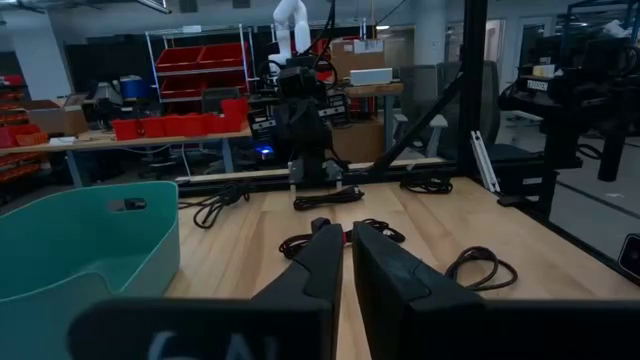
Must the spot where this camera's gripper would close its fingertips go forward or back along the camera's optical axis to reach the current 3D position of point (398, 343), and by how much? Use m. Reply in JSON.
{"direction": "back", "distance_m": 0.044}

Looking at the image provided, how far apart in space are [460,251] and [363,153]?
1941 millimetres

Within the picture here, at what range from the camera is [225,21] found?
13.899 feet

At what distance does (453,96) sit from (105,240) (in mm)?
746

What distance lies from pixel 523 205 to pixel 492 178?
105 millimetres

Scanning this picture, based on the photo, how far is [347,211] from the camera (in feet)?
2.06

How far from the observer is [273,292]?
61 mm

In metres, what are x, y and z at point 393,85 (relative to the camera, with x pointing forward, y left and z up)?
(2.266, -0.497, 0.687)

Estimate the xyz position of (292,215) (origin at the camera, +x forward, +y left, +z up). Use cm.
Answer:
(63.1, 5.9, -6.2)

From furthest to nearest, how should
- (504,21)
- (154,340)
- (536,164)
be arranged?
(504,21) → (536,164) → (154,340)

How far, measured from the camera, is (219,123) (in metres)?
2.14

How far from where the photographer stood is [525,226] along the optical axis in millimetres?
523

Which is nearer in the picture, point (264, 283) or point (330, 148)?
point (264, 283)

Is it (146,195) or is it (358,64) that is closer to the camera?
(146,195)

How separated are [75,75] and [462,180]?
5.09m

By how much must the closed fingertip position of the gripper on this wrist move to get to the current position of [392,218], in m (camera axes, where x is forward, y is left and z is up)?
(0.477, -0.116, -0.044)

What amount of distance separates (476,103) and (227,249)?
63.6 centimetres

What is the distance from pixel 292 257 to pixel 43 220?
0.34 m

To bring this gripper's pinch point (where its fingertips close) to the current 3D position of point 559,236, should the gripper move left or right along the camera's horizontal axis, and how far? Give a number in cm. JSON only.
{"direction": "right", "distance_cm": 34.8}

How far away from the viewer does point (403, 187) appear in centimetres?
73.5

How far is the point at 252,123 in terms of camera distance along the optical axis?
1.976ft

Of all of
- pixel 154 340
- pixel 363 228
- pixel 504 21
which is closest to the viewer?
pixel 154 340

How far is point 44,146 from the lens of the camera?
2.09 meters

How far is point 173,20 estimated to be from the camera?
419.3 centimetres

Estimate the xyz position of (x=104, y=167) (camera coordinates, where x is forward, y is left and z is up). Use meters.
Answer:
(3.638, 2.472, 0.182)

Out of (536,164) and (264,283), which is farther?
(536,164)

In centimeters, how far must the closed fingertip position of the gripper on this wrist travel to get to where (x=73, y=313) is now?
27.6
